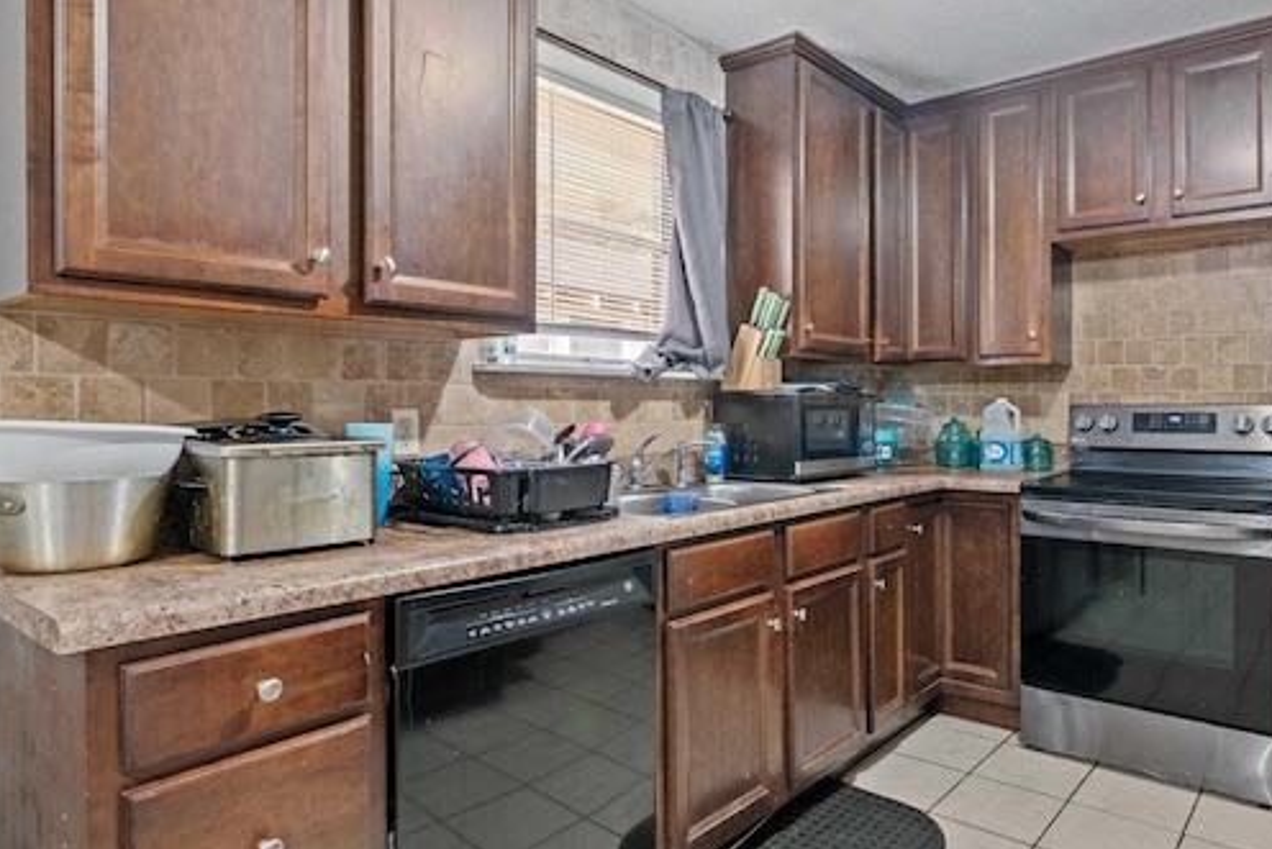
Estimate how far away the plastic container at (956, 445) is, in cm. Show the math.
Endpoints: (956, 416), (956, 469)
Actual size ~ 23.5 cm
Size in the image = 469 - 416 = 53 px
Focal length ~ 830 px
Distance = focal length * actual size / size in the image = 830 * 23.5 / 53 = 368.0 cm
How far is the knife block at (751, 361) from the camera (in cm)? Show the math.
Endpoints: (749, 324), (749, 390)
Actual size ~ 23.4 cm
Size in the image = 390 - 324 = 66 px
Distance = focal length * actual size / size in the image = 830 * 23.4 / 66 = 294.3 cm
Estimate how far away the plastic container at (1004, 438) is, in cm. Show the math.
Endpoints: (1000, 396), (1003, 469)
Actual size ~ 30.9 cm
Size in the image = sqrt((1003 - 1000)**2 + (469 - 396)**2) = 73 px
Distance = focal length * actual size / size in the image = 830 * 30.9 / 73 = 351.3 cm
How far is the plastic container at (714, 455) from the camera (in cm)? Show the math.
Endpoints: (714, 425), (714, 485)
Actual size ~ 20.6 cm
Size in the image = 485 - 425 = 60 px
Distance = focal length * actual size / size in the image = 830 * 20.6 / 60 = 285.0 cm
